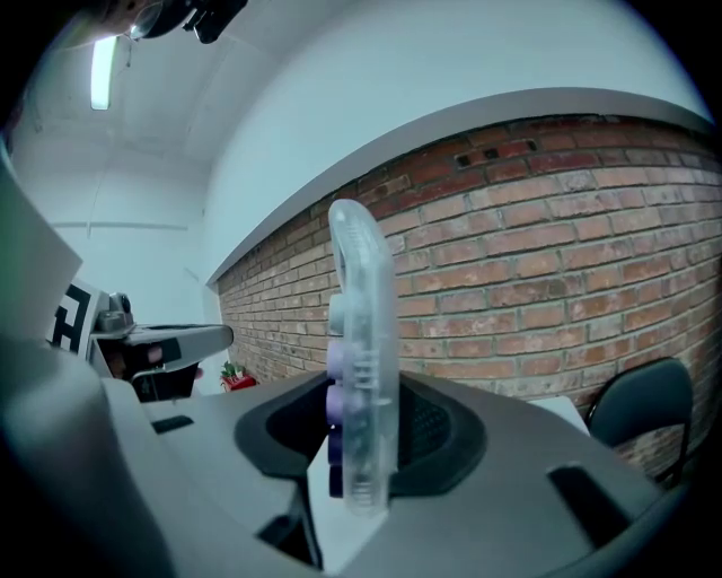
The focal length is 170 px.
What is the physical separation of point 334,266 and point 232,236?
71.6 centimetres

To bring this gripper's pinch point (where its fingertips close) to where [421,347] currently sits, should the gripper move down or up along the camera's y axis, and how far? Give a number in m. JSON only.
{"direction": "down", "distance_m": 0.107}

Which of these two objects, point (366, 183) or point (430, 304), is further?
point (366, 183)

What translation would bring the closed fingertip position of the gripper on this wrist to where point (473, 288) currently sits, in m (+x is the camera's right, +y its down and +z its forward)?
(0.266, -0.050, 0.246)

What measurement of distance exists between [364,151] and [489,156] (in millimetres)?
308

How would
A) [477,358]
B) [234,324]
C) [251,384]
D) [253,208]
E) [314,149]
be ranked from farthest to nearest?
[234,324]
[251,384]
[253,208]
[314,149]
[477,358]

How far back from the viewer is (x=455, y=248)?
36.9 cm

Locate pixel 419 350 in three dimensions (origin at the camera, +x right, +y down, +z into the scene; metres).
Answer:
(0.155, 0.170, 0.427)

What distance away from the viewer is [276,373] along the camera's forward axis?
0.877 meters

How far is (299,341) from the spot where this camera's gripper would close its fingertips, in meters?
0.694

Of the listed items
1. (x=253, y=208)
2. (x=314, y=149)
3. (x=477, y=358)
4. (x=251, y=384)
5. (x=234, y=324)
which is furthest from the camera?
(x=234, y=324)

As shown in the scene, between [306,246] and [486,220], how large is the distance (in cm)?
60.9

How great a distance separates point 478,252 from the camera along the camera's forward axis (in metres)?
0.340

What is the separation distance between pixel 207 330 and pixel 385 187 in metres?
0.515

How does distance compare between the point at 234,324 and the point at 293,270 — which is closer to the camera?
the point at 293,270

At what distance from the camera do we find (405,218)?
1.414ft

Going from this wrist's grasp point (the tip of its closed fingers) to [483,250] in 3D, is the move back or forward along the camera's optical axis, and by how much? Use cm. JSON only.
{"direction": "forward", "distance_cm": 22.7}

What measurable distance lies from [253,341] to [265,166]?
1.060 meters

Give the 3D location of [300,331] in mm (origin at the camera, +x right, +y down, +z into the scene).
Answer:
(-263, 194, 709)

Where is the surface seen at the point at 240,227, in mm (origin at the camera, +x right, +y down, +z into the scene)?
(-612, -303, 739)

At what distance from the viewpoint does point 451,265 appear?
0.376 m

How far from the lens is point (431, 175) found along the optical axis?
0.381 meters

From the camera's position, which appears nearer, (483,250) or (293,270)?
(483,250)

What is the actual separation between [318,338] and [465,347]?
507 mm

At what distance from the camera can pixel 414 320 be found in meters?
0.433

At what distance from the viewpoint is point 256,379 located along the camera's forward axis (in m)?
1.095

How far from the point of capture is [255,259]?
94.2 centimetres
